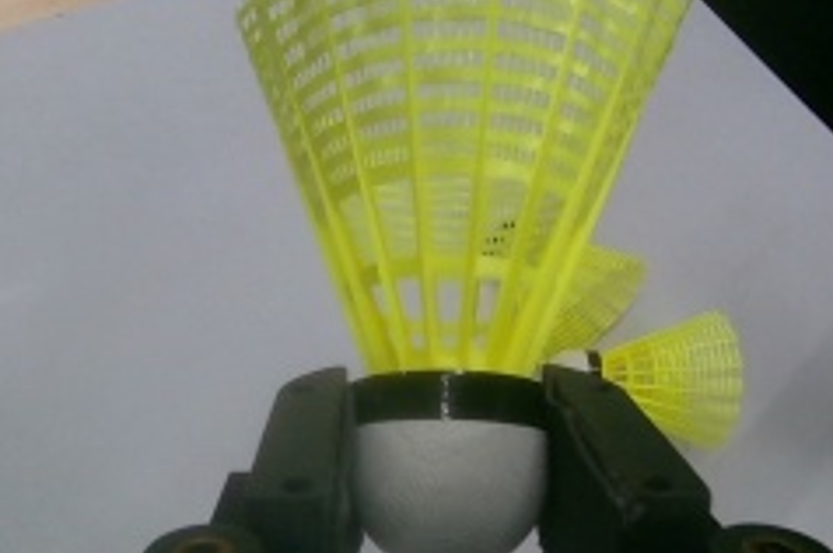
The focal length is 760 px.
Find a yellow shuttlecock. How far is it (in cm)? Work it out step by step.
Location: (677, 369)
Endpoints: (660, 329), (704, 444)
Size in the image = √((704 - 660)² + (444 - 329)²) = 123 px
Actual size ≈ 5.6 cm
Depth = focal length · actual size / size in the image = 760 · 5.6 / 123 = 34.6 cm
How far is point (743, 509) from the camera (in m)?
0.373
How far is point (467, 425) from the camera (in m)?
0.090
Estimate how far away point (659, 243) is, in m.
0.429
